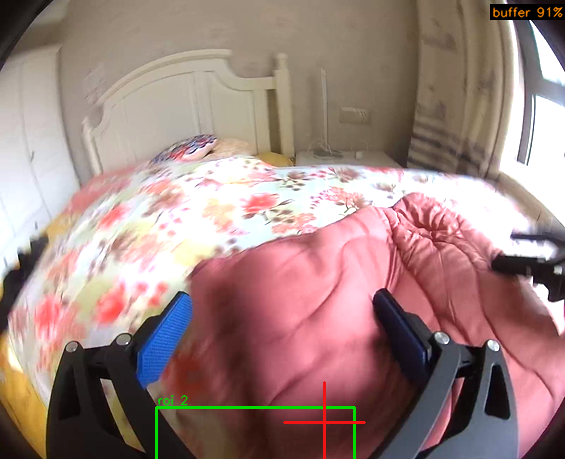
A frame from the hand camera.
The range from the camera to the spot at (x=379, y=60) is 82.2 cm.
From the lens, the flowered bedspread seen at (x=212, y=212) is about 35.9 cm away.
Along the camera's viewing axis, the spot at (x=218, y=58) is 85.4 cm out.
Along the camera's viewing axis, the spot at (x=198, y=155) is 88.4 cm out.
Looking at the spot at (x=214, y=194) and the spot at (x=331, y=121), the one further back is the spot at (x=331, y=121).
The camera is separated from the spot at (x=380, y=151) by 113.7 cm.
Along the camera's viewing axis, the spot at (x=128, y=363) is 5.0 cm out.
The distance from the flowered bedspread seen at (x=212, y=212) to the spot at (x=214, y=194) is 5.7 cm.
